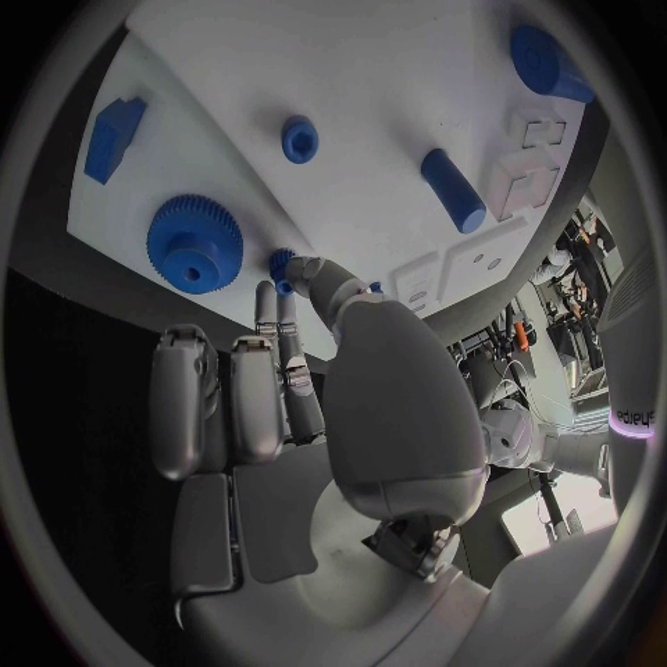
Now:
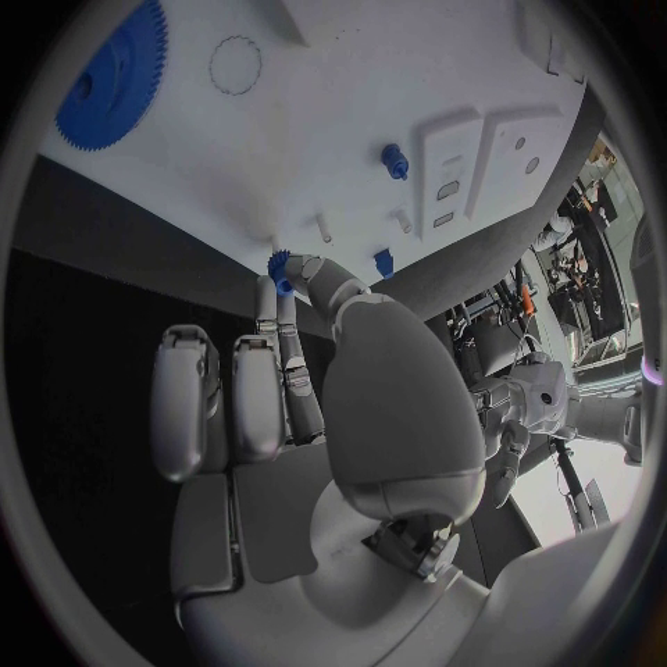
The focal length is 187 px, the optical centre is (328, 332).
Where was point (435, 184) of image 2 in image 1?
[407, 295]
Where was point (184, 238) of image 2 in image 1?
[237, 326]
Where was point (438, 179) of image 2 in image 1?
[409, 293]
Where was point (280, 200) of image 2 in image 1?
[303, 312]
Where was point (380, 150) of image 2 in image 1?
[367, 285]
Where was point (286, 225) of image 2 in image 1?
[305, 322]
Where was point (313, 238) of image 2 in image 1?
[322, 326]
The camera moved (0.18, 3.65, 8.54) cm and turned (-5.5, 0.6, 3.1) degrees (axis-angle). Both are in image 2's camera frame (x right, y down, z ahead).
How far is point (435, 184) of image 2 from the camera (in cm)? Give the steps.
In image 1: (407, 295)
Lens distortion: too large to triangulate
Depth ≈ 11.8 cm
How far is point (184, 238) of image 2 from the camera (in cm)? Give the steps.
In image 1: (237, 326)
Lens distortion: too large to triangulate
Depth ≈ 10.6 cm
